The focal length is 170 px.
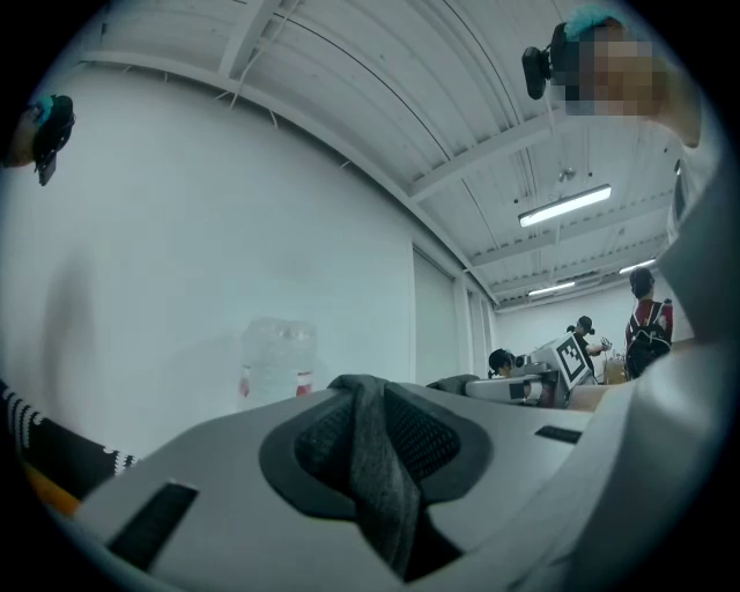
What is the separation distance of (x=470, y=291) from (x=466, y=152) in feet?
9.93

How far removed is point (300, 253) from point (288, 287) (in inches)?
7.97

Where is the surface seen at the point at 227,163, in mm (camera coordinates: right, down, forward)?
(-773, -716, 667)

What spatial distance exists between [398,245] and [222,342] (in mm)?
1484

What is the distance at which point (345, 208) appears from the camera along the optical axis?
120.7cm

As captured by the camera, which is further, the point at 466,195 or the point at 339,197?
the point at 466,195

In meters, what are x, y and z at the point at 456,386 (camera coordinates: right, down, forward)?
(0.105, 0.112, 0.179)

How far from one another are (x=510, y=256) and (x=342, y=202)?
8.907ft

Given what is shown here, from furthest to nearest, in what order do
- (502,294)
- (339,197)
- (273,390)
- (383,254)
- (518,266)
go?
(502,294) > (518,266) > (383,254) > (339,197) > (273,390)

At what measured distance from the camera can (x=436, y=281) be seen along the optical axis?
240.4 centimetres

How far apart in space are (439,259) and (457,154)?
1.46 metres

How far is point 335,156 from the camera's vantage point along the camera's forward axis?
50.70 inches

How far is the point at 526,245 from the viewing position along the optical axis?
2116 millimetres

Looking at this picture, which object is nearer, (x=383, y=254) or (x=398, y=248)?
(x=383, y=254)

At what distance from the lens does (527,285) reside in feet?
10.74

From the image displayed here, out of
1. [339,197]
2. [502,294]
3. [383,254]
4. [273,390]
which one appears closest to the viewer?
[273,390]

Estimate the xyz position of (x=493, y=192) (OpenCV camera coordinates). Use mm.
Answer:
(1405, -1127, 1537)

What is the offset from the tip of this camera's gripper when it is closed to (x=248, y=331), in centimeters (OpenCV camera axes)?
(-37.8, 6.6, 36.2)

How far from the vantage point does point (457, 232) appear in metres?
2.28

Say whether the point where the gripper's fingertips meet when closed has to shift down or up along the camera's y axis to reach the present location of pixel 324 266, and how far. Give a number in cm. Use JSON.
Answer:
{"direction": "up", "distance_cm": 20.6}

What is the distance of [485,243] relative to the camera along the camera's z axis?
240.1cm

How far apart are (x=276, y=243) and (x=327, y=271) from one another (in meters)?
0.32

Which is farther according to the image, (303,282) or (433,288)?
(433,288)

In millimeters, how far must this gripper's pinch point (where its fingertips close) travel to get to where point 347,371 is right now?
901

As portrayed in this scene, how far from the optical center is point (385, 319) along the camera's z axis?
4.015 ft

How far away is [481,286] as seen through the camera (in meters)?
3.75

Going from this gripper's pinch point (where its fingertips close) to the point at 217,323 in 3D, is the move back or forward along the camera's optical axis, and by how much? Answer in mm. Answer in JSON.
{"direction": "forward", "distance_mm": 454}
